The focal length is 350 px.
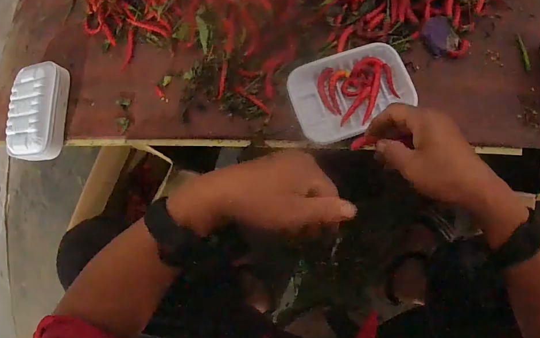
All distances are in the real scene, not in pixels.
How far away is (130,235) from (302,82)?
247mm

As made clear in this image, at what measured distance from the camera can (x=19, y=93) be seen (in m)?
0.403

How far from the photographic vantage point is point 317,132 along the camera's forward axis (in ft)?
1.259

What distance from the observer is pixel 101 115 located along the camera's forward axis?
43.6cm

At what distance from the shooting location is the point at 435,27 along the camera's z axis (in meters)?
0.373

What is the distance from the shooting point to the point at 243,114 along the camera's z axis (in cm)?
40.4

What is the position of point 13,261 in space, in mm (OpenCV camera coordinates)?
(-715, 255, 764)

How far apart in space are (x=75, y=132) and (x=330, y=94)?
13.71 inches

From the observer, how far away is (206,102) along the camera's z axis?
0.413 meters

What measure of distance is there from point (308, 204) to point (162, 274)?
0.144m

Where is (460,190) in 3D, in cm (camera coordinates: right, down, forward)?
(15.0, 1.7, 25.1)

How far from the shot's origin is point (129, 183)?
66.6 centimetres

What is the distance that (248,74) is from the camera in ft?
1.335

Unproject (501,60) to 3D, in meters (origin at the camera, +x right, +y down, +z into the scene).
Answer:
(0.297, -0.141, 0.370)

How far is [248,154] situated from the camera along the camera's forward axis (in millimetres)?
410
